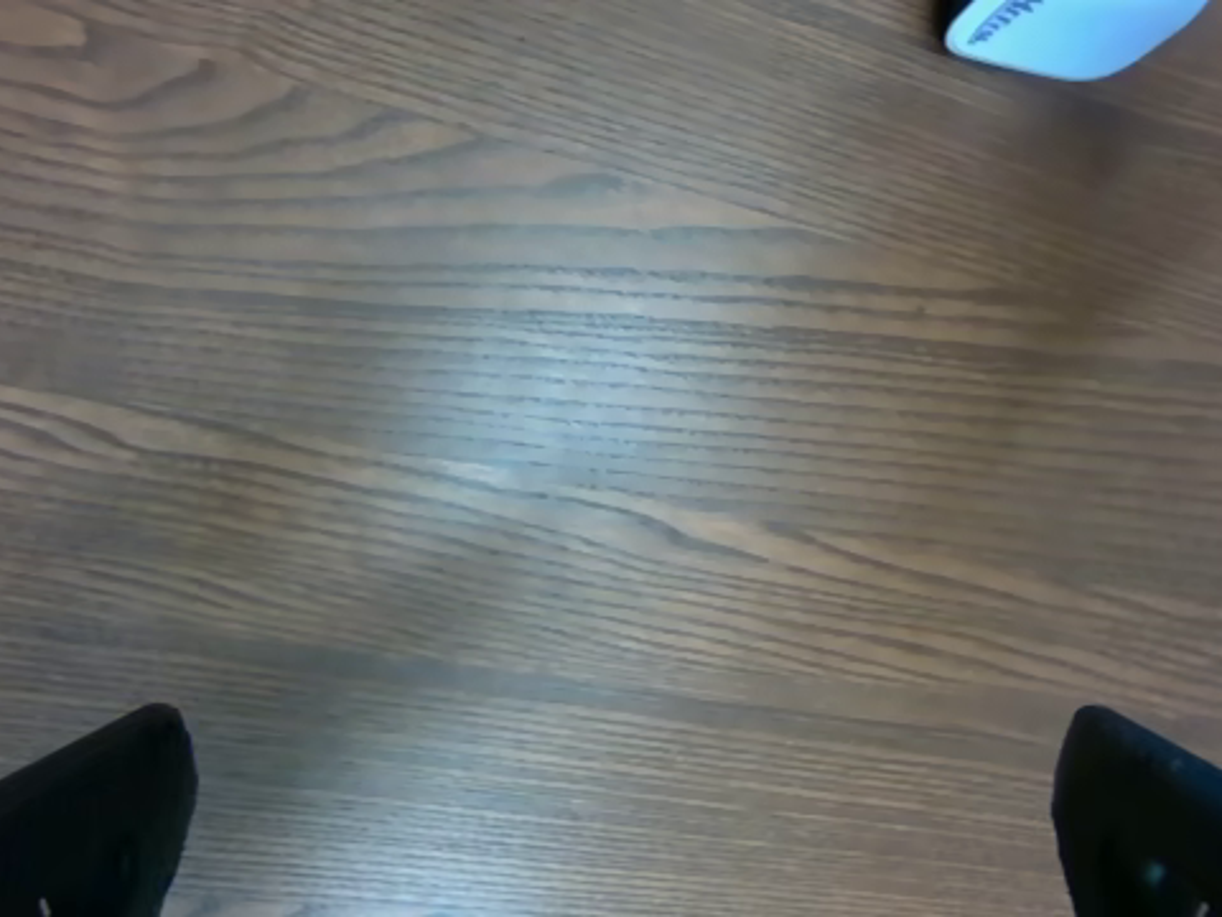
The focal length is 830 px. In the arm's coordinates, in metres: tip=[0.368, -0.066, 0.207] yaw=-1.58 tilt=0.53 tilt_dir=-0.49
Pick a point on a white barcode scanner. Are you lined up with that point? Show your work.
White barcode scanner: at (1067, 39)
Where the gripper would land: (451, 555)
Gap right in the image ≈ 0.236 m
Gap up in the image ≈ 0.207 m
Image right, in the arm's axes = (cos(yaw), sin(yaw)) = (cos(-1.58), sin(-1.58)) = (-0.009, -1.000)
Image up, in the arm's axes = (-sin(yaw), cos(yaw)) = (1.000, -0.009)
Move = gap right · image right + gap up · image up = 0.236 · (-0.009, -1.000) + 0.207 · (1.000, -0.009) = (0.205, -0.238) m
New position = tip + move = (0.368, -0.066) + (0.205, -0.238) = (0.573, -0.304) m
Length of the move = √(0.205² + (-0.238)²) = 0.314 m
Lined up (within 0.02 m)? 0.314 ≥ 0.02, so no
